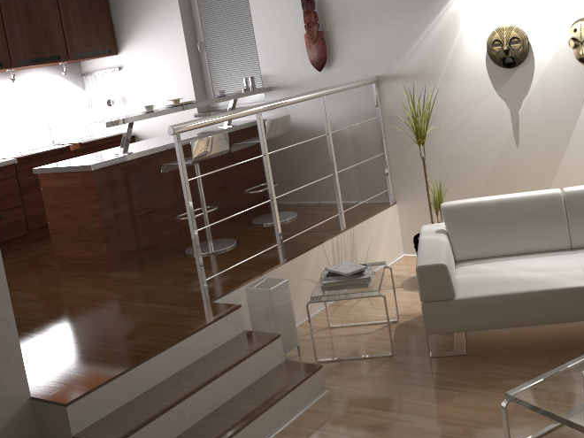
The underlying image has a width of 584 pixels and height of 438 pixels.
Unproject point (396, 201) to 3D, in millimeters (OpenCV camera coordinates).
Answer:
(861, -148, 6358)

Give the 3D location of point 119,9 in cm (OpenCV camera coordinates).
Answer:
(-174, -210, 765)

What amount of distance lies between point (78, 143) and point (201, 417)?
4.38 metres

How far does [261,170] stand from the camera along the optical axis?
6.98 meters

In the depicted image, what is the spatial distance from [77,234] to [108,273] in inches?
16.2

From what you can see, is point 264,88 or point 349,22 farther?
point 264,88

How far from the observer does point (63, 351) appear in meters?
4.19

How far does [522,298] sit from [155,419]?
76.4 inches

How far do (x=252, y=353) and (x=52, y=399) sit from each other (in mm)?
1023

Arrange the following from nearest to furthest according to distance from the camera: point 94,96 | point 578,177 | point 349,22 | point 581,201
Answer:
point 581,201
point 578,177
point 349,22
point 94,96

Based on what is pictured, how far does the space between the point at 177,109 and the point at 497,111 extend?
95.0 inches

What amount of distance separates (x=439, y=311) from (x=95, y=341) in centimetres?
184

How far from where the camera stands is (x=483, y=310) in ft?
13.6

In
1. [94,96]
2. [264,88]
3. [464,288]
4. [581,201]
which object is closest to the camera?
[464,288]

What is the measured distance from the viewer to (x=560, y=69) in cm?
527

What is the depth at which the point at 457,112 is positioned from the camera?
5823 mm

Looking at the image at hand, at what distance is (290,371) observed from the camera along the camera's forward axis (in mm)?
4206

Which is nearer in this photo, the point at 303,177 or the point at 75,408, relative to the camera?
the point at 75,408

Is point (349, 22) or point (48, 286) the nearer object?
point (48, 286)

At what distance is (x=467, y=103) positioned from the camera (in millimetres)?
5751

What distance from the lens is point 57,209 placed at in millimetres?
5854

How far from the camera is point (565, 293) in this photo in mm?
4045

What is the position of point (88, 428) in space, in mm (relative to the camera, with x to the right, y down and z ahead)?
(-901, 923, 3604)
